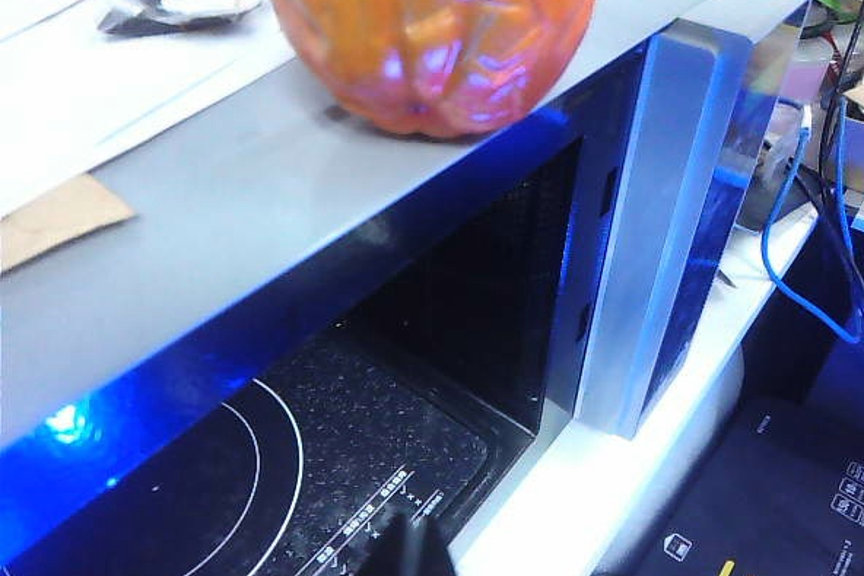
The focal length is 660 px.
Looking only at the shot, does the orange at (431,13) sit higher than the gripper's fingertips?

Yes.

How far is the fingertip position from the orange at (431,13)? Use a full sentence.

The gap between the jaw tips and the orange at (431,13) is about 3.6 inches.

